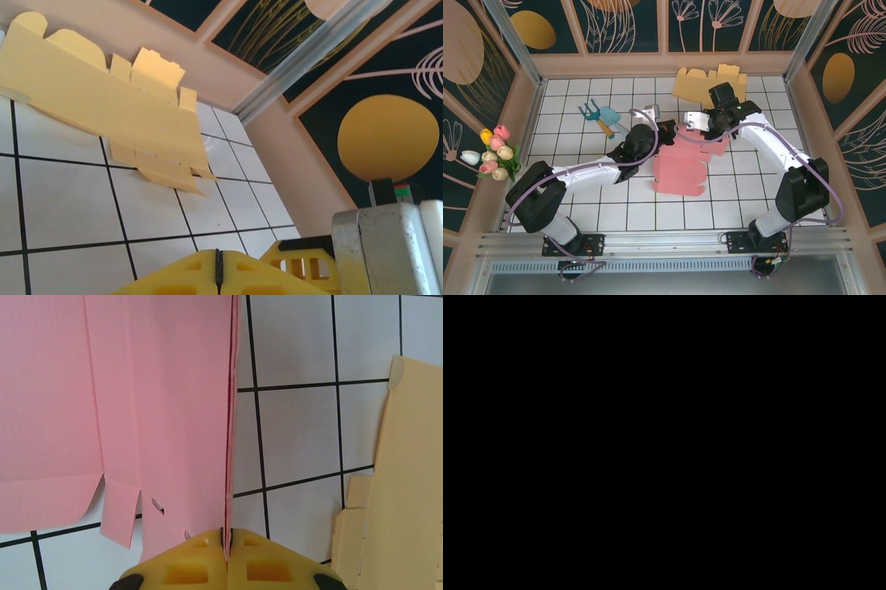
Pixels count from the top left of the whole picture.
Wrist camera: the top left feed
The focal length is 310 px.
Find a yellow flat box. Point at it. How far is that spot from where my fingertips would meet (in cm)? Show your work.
Where the fingertips would meet: at (219, 266), depth ≈ 9.4 cm
Yellow flat box: at (100, 93), depth ≈ 44.9 cm
Ahead = object depth − fingertip depth = 44.9 − 9.4 = 35.5 cm
Right of the fingertips ≈ -16.8 cm
Down from the fingertips ≈ -12.2 cm
Straight-line distance = √(ahead² + right² + down²) = √(35.5² + (-16.8)² + (-12.2)²) = 41.1 cm
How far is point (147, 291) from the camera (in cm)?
6.7
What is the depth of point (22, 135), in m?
0.32
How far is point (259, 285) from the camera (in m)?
0.07
